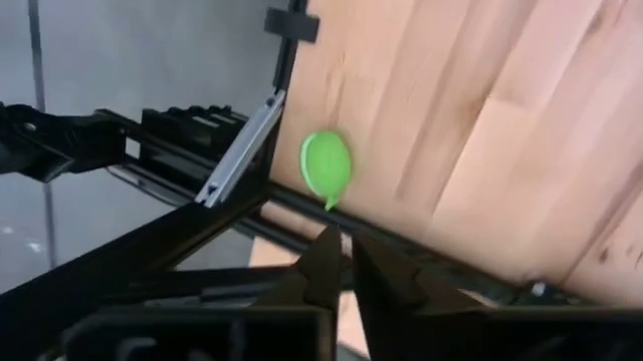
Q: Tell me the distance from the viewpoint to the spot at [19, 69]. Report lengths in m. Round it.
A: 1.72
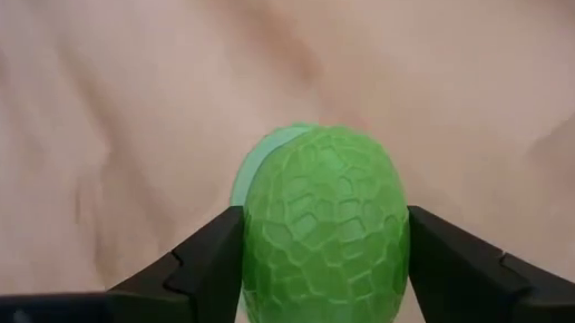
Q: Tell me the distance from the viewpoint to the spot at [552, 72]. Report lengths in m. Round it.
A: 0.18
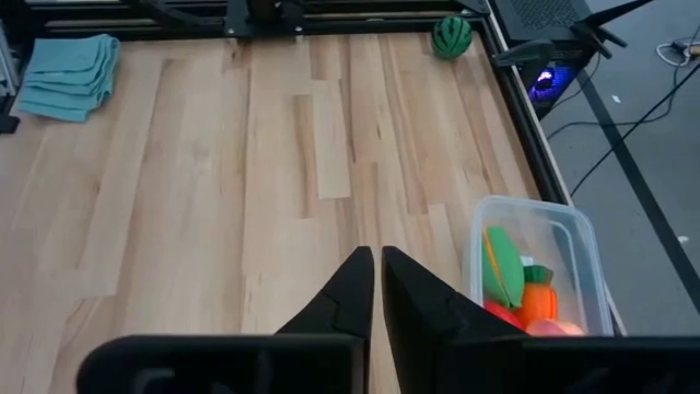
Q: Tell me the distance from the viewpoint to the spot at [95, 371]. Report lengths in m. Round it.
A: 0.04
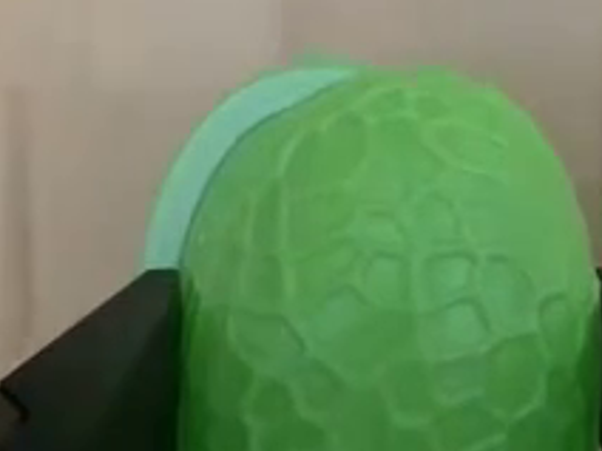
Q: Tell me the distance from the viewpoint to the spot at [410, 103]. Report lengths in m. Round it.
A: 0.10
